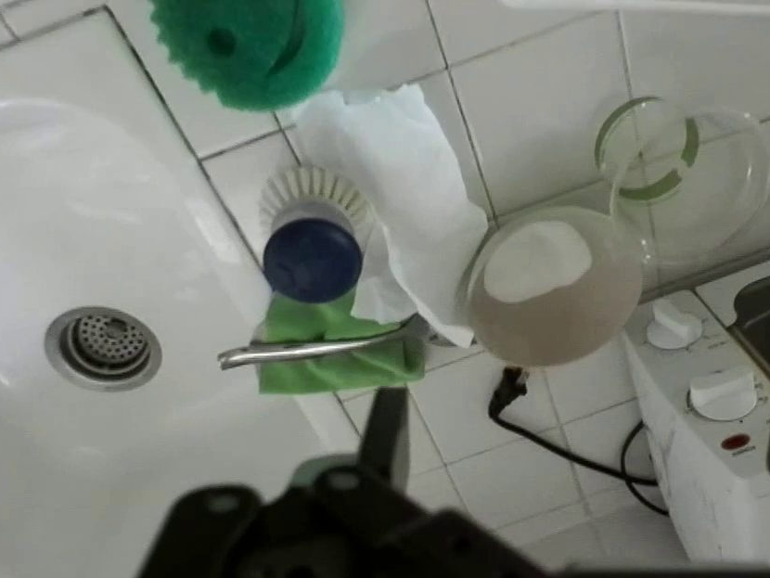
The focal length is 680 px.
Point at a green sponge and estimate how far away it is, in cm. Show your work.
Location: (253, 47)
Edge pixels: (170, 55), (337, 55)
Size in the image = 337 - 170 = 167 px
True size ~ 8.9 cm
Distance from the camera = focal length * true size / size in the image = 680 * 8.9 / 167 = 36.2 cm
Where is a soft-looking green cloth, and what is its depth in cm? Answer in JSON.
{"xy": [390, 363], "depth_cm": 51.9}
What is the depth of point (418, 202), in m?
0.45
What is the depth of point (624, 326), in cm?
52.3
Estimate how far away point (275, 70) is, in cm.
38.0
